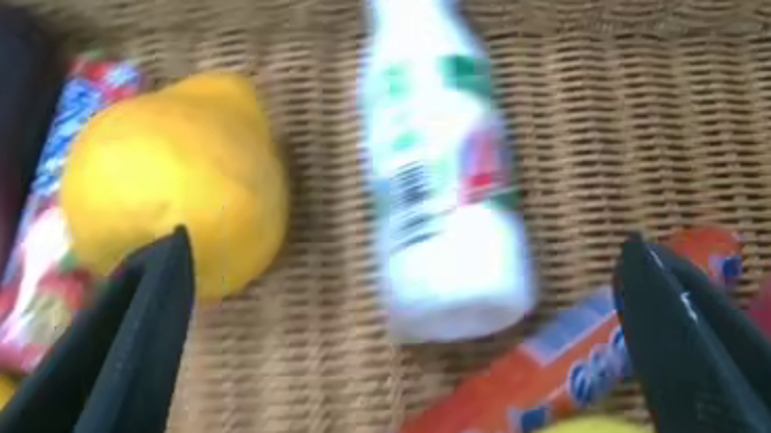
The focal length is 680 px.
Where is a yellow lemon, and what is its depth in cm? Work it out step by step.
Pixel: (172, 160)
Edge pixels: (72, 233), (282, 161)
Size in pixels = √((282 - 72)² + (233 - 161)²) = 222 px
Physical size ≈ 6.9 cm
Depth = focal length × physical size / size in pixels = 680 × 6.9 / 222 = 21.1 cm
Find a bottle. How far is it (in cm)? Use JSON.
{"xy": [451, 243], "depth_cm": 20.9}
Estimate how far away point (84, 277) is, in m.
0.234
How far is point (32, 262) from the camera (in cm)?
23.2
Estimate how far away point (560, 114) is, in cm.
27.8
